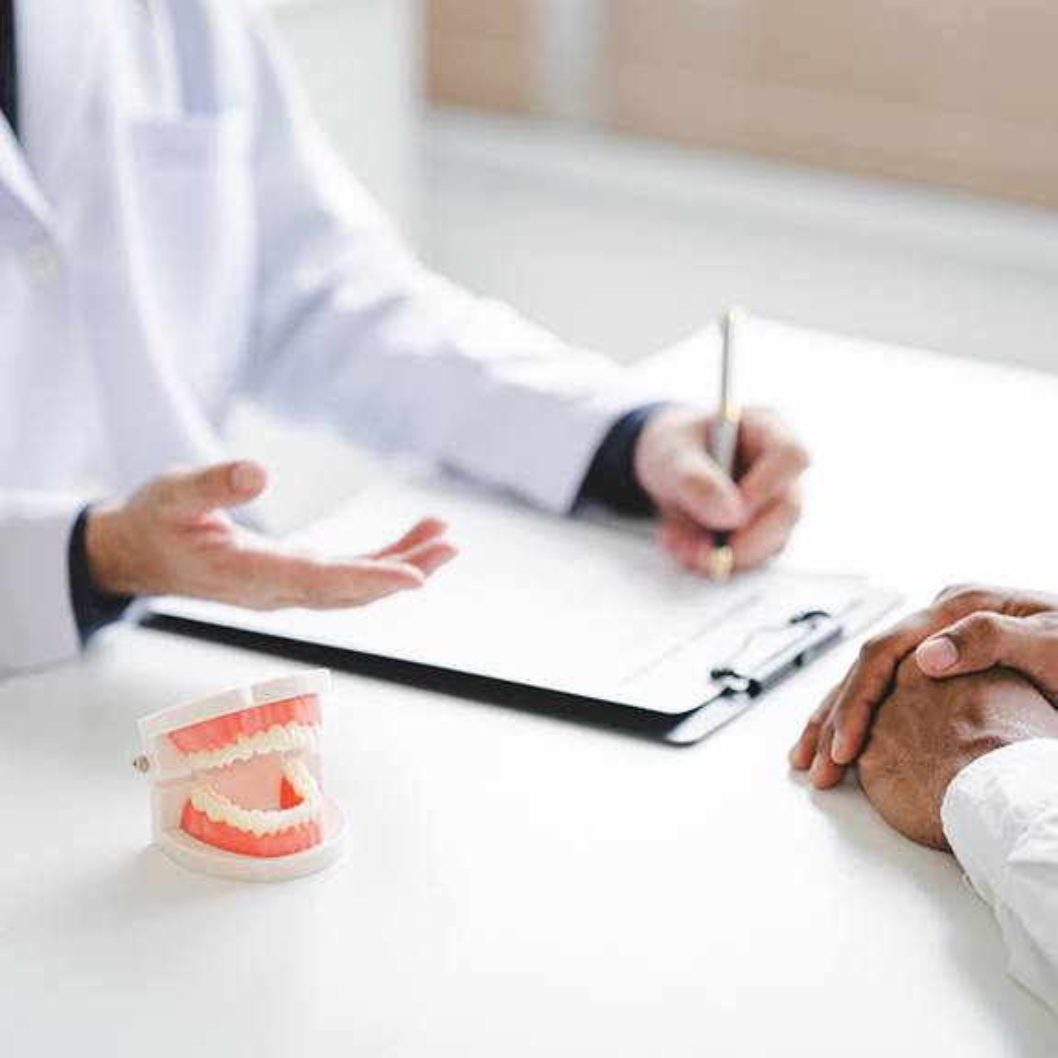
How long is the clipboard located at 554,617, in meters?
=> Roughly 0.3 m
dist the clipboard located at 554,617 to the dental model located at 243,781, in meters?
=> Roughly 0.2 m
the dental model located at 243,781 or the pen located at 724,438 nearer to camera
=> The dental model
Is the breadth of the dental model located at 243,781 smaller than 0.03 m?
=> No
